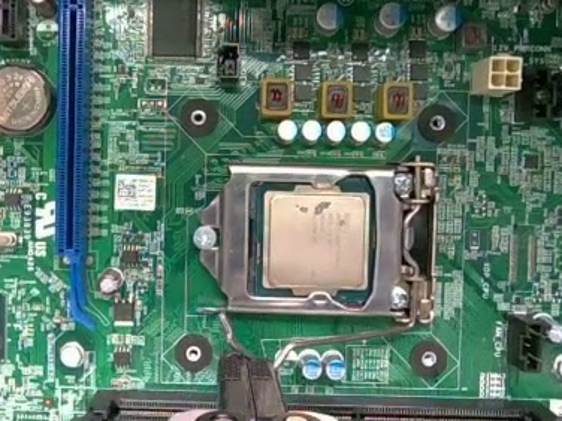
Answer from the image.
(1) Please say whether the small square silver-grey cpu appears left or right of the green motherboard near (x=130, y=123) in the photo.
Solution: right
(2) Is the small square silver-grey cpu wider than 2 centimeters in width?
Solution: yes
(3) Vertically in the image, from the small square silver-grey cpu to the green motherboard near (x=130, y=123): up or down?
Solution: up
